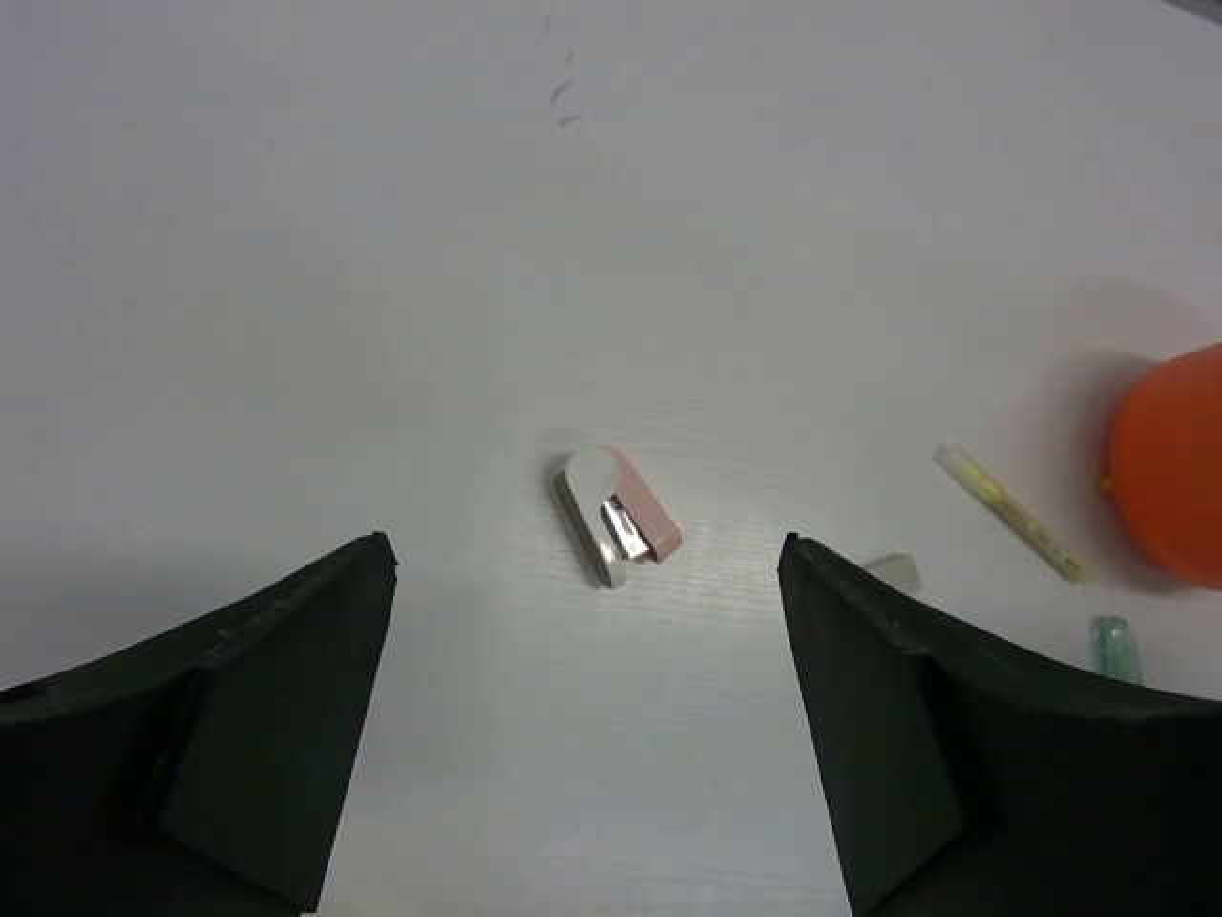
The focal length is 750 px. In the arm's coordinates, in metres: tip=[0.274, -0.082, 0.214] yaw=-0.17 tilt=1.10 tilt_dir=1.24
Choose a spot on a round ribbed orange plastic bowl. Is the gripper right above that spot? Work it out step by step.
Round ribbed orange plastic bowl: at (1165, 444)
Where the gripper would land: (465, 589)
Offset right in the image: about 0.370 m
Offset up in the image: about 0.077 m
Image right, in the arm's axes = (cos(yaw), sin(yaw)) = (cos(-0.17), sin(-0.17)) = (0.986, -0.169)
Image up, in the arm's axes = (-sin(yaw), cos(yaw)) = (0.169, 0.986)
Move = offset right * image right + offset up * image up = 0.370 * (0.986, -0.169) + 0.077 * (0.169, 0.986) = (0.378, 0.013) m
Goal = tip + move = (0.274, -0.082) + (0.378, 0.013) = (0.652, -0.069) m
Distance to move = sqrt(0.378^2 + 0.013^2) = 0.378 m
Lined up (within 0.02 m)? 0.378 >= 0.02, so no
